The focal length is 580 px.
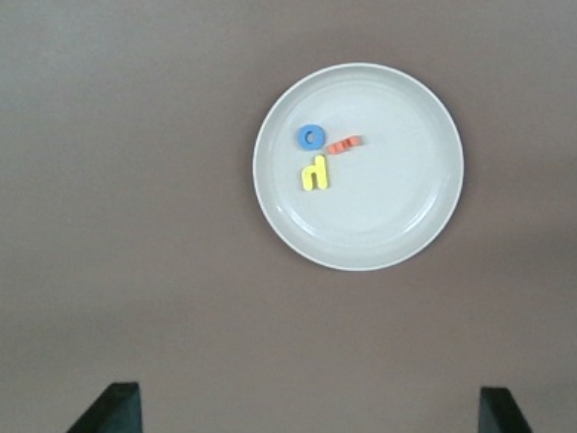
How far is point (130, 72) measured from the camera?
0.56m

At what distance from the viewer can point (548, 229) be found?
55.6 centimetres

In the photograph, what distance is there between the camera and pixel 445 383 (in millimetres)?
609

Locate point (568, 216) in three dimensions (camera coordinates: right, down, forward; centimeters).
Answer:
(28.1, 0.0, 55.1)

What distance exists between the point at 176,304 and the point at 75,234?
12.3 centimetres

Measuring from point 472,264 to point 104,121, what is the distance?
38.9 centimetres

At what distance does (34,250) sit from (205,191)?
187mm

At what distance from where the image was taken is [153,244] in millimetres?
600

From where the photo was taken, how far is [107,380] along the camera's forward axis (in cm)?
64.4

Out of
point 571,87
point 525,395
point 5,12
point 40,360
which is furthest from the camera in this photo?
point 40,360

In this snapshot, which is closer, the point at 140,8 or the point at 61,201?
the point at 140,8

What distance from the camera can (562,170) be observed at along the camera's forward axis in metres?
0.54

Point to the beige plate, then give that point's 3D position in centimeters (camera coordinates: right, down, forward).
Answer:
[394, 188], at (10.4, -2.8, 55.6)

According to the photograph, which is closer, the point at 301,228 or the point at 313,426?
the point at 301,228

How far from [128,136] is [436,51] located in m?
0.31

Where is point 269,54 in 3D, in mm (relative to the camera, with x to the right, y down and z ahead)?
(-17, -153, 541)

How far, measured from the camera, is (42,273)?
619mm

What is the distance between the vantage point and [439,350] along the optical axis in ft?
1.97
